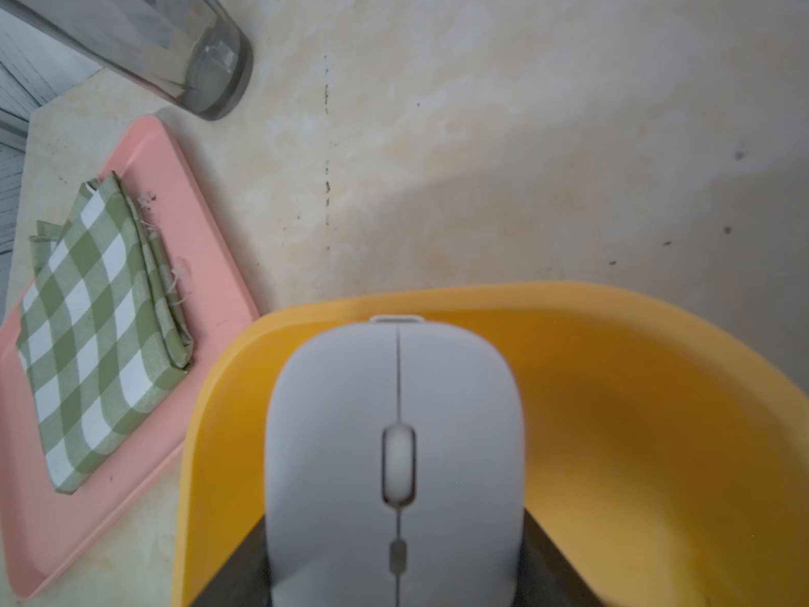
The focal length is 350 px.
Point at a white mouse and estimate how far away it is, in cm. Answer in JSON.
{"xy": [397, 432], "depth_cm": 7.0}
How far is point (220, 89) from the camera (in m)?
0.214
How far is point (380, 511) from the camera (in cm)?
6.9
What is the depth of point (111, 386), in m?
0.212
